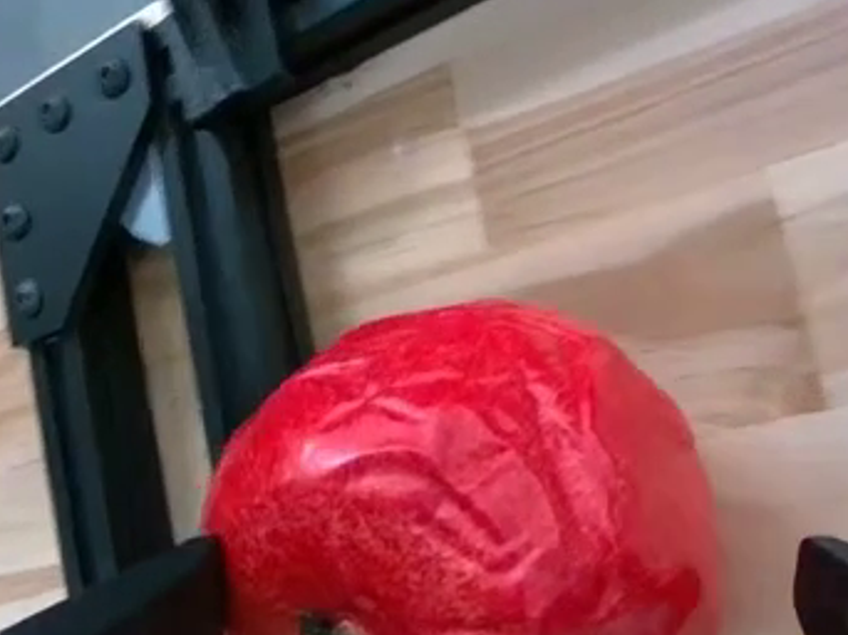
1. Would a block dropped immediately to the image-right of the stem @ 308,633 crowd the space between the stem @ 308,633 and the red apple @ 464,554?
yes
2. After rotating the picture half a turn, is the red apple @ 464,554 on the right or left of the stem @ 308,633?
left
